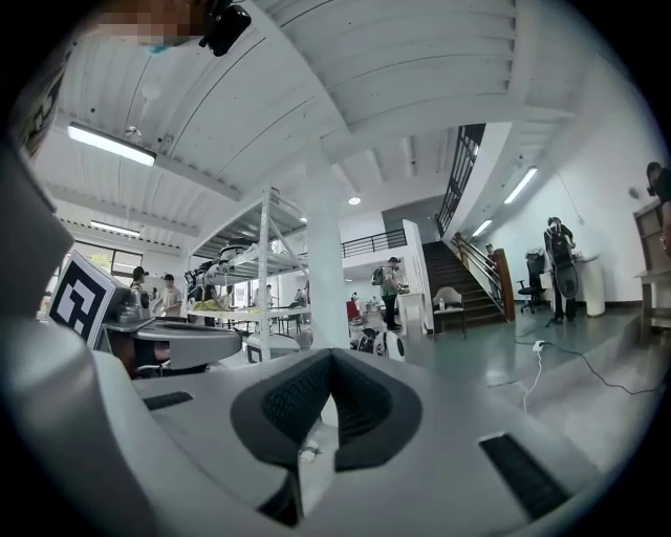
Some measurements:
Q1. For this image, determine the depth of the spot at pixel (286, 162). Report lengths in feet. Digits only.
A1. 5.4

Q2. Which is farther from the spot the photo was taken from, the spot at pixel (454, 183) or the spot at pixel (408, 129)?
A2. spot at pixel (454, 183)

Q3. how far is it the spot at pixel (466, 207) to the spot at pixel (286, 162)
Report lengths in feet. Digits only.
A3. 11.7

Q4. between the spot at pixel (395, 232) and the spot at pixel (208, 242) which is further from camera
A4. spot at pixel (395, 232)

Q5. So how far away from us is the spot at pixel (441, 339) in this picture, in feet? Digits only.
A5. 6.2

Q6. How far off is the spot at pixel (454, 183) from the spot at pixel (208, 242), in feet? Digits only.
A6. 17.1

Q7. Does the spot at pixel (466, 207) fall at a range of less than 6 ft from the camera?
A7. No

